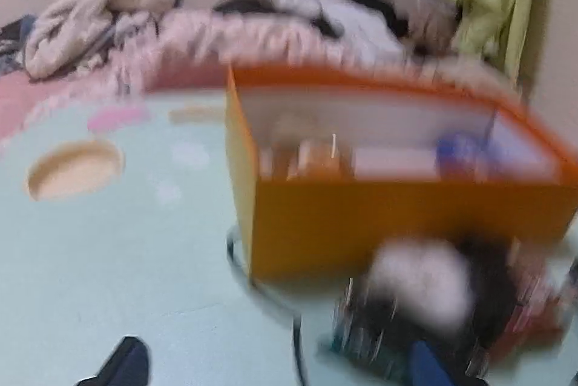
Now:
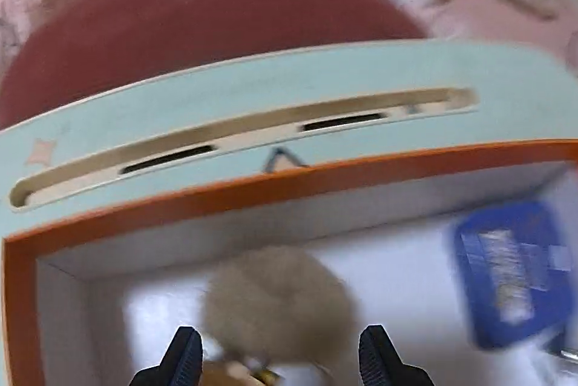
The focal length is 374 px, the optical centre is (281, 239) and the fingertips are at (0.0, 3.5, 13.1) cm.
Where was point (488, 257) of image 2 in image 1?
[455, 156]
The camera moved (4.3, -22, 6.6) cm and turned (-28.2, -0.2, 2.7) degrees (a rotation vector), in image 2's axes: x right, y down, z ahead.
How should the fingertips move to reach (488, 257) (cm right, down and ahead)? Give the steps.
Match in image 1: (455, 156)
Lens distortion: too large to triangulate
Estimated depth ≈ 14.7 cm
Right of the camera ≈ 9.2 cm
Down from the camera ≈ 0.8 cm
From the fingertips = (right, down, depth) - fingertips = (9.2, 0.8, 14.7) - (0.0, 3.5, 13.1) = (9.2, -2.7, 1.6) cm
Would the fingertips close on that exact spot? no
